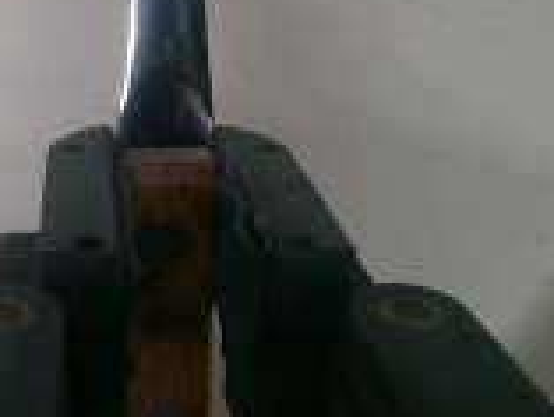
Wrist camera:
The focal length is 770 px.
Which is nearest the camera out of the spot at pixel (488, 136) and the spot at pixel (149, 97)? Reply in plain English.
That's the spot at pixel (149, 97).
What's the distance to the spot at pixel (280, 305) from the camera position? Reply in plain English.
The depth is 77 mm.
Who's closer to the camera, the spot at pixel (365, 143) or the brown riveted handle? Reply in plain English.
The brown riveted handle, I think.
